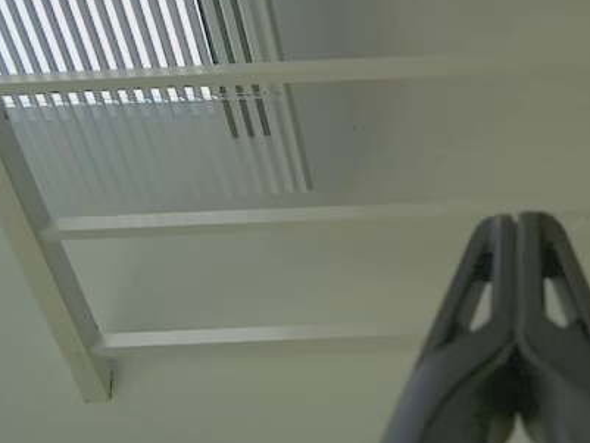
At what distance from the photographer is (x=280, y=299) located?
110.7 cm

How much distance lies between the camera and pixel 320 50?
3.395 ft

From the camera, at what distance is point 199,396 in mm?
1122

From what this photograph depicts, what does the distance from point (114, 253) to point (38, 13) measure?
372mm

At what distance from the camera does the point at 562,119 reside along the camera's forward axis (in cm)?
100.4

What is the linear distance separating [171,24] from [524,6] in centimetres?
46.2

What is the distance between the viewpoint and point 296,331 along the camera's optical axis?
106.5 centimetres

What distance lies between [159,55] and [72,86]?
138 mm

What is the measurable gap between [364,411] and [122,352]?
36.6cm

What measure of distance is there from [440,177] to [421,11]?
261 millimetres

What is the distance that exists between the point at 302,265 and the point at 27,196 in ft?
1.20

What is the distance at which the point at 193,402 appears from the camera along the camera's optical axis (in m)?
1.12

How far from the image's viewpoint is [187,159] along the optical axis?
117.9 centimetres

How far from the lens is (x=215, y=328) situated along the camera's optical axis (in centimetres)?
112.6

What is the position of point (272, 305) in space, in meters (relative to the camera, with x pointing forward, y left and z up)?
(1.109, 0.026, -0.121)

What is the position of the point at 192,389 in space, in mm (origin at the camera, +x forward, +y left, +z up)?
(1129, 139, -240)

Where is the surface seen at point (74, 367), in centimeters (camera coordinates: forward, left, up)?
(114.0, 29.7, -20.2)

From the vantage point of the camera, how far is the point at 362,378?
105.7 centimetres
